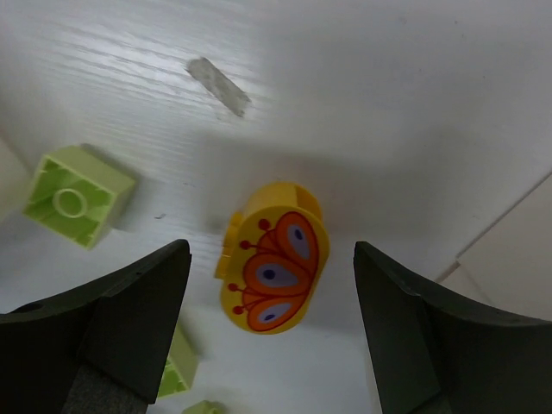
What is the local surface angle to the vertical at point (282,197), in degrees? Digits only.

1

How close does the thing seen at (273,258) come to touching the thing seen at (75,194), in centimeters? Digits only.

4.5

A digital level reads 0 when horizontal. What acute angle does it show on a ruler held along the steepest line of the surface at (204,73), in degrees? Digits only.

0

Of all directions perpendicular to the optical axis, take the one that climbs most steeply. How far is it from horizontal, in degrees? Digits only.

21

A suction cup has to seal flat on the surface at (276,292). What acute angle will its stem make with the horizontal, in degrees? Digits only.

89

